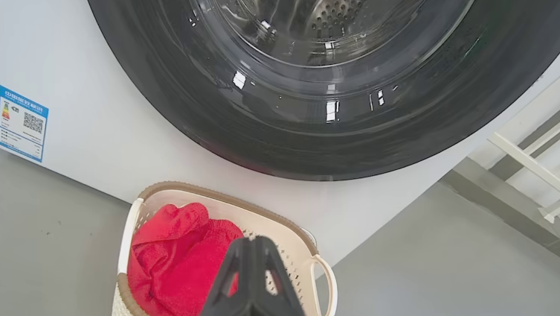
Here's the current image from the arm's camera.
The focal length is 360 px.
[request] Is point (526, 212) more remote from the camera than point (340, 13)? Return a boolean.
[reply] True
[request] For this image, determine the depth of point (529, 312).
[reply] ~118.2 cm.
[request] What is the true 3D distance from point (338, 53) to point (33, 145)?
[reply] ~47.0 cm.
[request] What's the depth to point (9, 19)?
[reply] ~43.4 cm.
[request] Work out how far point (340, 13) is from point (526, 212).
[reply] ~170.7 cm.
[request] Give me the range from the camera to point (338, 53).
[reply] ~47.1 cm.
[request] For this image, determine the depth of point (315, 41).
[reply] ~47.1 cm.
